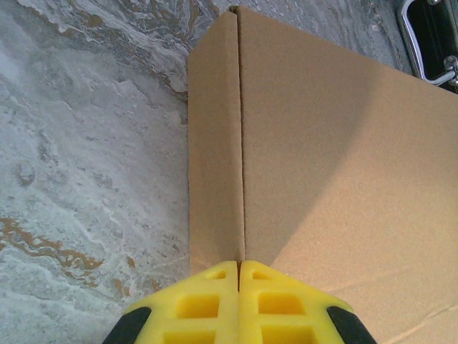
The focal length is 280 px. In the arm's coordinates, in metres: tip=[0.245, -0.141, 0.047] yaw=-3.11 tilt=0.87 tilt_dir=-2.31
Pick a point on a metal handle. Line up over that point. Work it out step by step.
Metal handle: pixel (414, 45)
Going straight down, the gripper lands at: (187, 264)
Offset right in the picture ≈ 0.268 m
Offset up in the picture ≈ 0.198 m
Picture right, in the arm's axes = (cos(yaw), sin(yaw)) = (cos(-3.11), sin(-3.11)) = (-1.000, -0.032)
Picture up, in the arm's axes = (-sin(yaw), cos(yaw)) = (0.032, -1.000)
Move = offset right × picture right + offset up × picture up = 0.268 × (-1.000, -0.032) + 0.198 × (0.032, -1.000) = (-0.262, -0.207) m
Target = tip + move = (0.245, -0.141) + (-0.262, -0.207) = (-0.017, -0.348) m
Length of the move = √((-0.262)² + (-0.207)²) = 0.334 m
Already lined up (within 0.02 m)? 0.334 ≥ 0.02, so no
